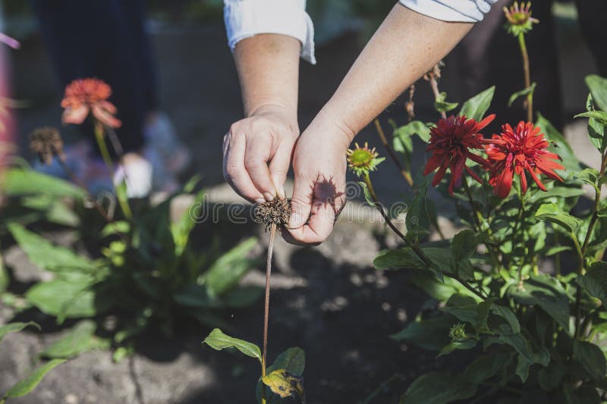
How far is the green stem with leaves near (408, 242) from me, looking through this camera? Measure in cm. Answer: 95.9cm
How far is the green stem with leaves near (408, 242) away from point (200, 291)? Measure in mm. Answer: 504mm
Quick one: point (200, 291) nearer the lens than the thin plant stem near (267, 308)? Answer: No
